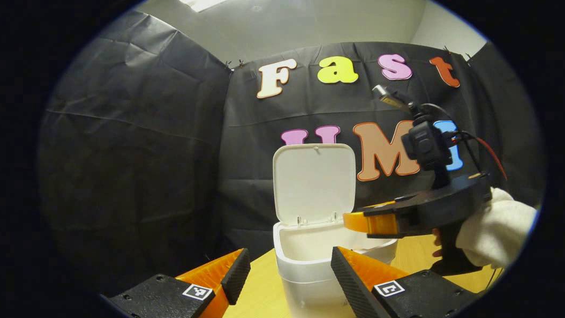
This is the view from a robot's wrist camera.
### camera to point (283, 113) distance pls
Answer in centimeters.
88.4 centimeters

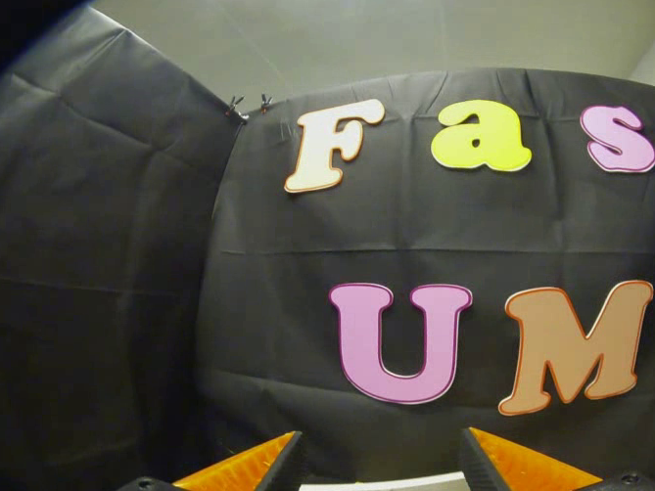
### camera to point (128, 288) distance pls
Answer in centimeters.
55.7 centimeters

